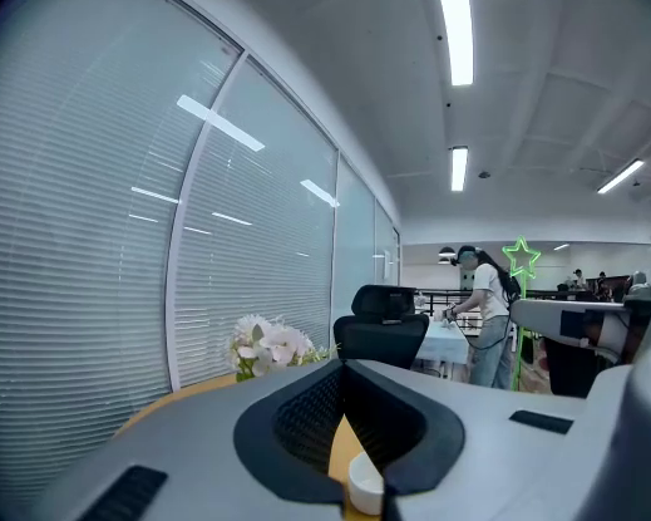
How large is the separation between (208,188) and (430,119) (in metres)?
3.100

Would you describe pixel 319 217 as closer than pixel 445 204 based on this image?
Yes

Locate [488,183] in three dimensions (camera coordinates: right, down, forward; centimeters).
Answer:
(366.1, -181.1, 324.4)

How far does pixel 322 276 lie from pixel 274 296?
1.590 feet

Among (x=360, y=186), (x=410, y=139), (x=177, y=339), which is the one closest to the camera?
(x=177, y=339)

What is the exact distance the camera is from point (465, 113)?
200.9cm

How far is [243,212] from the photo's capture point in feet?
2.772

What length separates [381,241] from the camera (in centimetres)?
283.1

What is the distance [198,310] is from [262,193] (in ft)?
2.032

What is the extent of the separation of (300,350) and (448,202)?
4.703 metres

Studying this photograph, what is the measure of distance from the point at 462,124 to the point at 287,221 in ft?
10.906

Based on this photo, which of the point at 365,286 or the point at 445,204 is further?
the point at 445,204

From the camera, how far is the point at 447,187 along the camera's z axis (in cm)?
360.8

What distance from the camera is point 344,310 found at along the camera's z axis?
1.658 m

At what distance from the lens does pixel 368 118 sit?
2390mm

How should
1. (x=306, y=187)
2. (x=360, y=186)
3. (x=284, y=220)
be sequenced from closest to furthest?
(x=284, y=220), (x=306, y=187), (x=360, y=186)

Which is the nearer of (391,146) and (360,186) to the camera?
(360,186)

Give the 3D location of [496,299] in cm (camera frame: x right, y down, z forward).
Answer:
(146.9, 33.4, 124.1)

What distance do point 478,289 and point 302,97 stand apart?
211.9 centimetres

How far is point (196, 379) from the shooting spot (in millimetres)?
597

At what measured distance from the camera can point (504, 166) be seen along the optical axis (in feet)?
9.025

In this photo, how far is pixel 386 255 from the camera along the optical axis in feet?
10.134

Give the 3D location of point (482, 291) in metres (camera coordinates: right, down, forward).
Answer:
(1.350, 0.269, 1.304)
